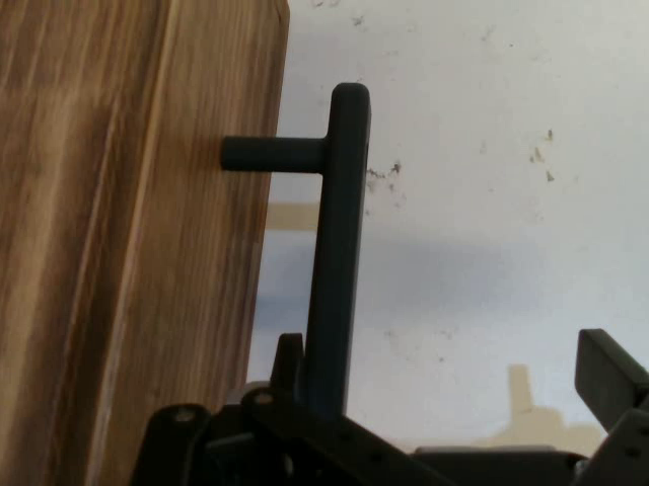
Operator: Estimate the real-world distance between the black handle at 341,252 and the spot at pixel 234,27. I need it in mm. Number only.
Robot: 102
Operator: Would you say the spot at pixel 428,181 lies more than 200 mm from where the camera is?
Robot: Yep.
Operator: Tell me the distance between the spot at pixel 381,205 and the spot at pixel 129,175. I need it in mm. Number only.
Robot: 143
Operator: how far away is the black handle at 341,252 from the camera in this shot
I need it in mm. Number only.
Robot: 211
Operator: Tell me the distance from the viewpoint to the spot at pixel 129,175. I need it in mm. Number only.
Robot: 170
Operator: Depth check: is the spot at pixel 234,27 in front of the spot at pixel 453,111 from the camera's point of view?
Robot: Yep.
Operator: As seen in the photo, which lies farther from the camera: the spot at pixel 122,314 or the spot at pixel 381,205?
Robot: spot at pixel 381,205
